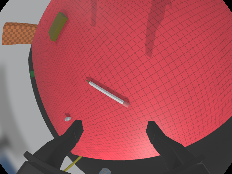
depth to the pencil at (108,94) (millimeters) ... 167
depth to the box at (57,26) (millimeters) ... 193
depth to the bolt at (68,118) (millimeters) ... 252
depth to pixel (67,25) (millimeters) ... 198
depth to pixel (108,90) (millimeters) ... 175
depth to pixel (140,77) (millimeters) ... 143
